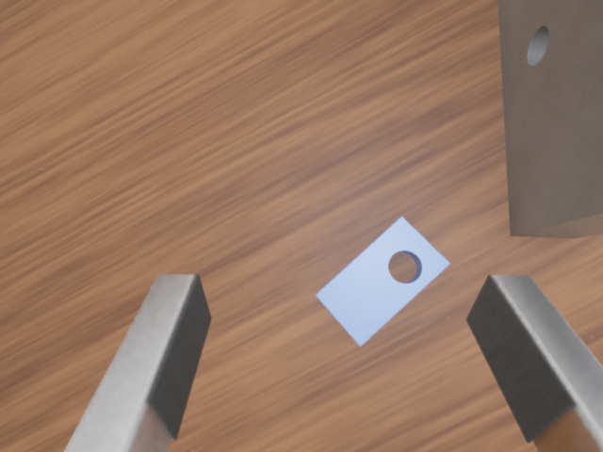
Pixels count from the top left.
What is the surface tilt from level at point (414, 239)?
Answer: approximately 0°
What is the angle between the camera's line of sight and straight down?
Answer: approximately 12°
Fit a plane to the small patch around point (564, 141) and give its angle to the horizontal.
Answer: approximately 90°
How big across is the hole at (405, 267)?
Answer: approximately 0.018 m
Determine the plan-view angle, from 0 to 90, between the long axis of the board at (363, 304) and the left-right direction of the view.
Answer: approximately 42°
